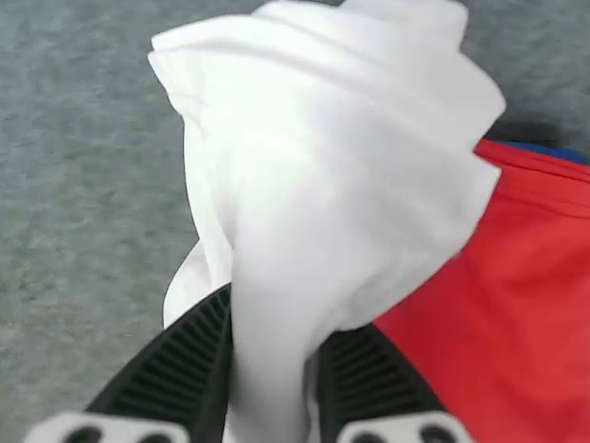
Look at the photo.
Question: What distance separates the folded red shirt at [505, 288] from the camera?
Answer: I'd say 21.6 cm.

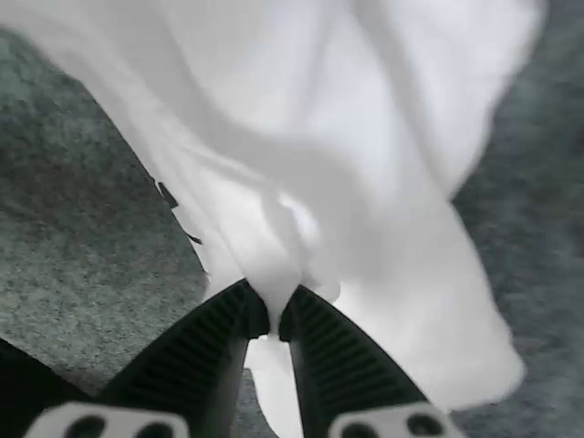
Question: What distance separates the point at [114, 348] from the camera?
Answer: I'd say 22.1 cm.

